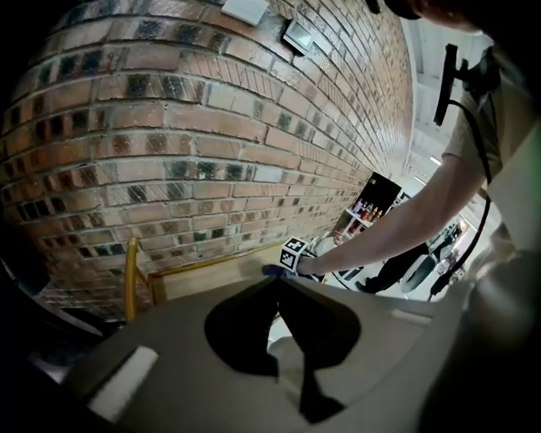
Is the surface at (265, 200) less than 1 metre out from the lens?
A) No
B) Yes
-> B
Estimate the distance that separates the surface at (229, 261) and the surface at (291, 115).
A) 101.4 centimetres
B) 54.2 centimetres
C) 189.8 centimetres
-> B
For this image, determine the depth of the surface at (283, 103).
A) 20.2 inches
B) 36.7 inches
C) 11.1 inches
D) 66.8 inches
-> C
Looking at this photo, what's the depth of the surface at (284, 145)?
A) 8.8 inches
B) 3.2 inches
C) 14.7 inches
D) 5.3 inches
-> C
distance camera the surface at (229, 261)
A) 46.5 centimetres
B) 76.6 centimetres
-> A
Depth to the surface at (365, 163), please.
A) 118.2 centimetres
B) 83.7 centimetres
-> B
